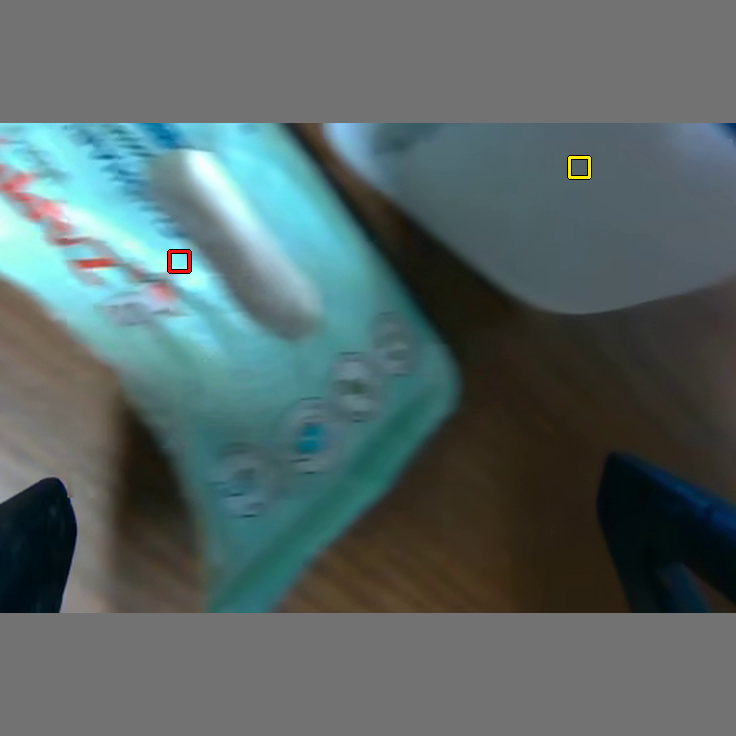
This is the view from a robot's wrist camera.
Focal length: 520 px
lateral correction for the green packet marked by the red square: Left: 3.3 centimetres.
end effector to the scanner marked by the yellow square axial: 2.9 centimetres.
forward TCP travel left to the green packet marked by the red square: 4.8 centimetres.
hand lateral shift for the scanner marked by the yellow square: Right: 4.9 centimetres.
